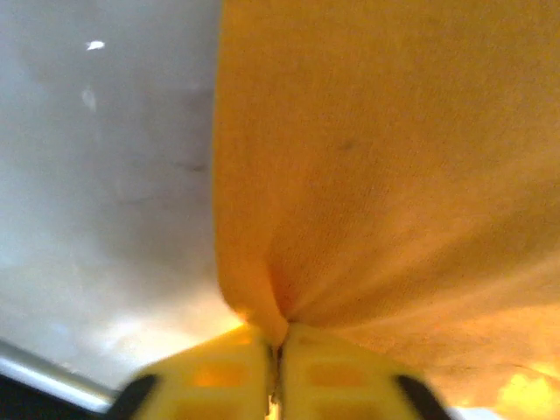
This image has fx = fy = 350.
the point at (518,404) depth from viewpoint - 113 millimetres
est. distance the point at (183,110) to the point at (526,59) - 62 millimetres
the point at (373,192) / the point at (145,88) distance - 49 millimetres
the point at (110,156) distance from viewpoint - 67 millimetres
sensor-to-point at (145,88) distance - 60 millimetres
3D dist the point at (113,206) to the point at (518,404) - 139 millimetres
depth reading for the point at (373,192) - 73 millimetres
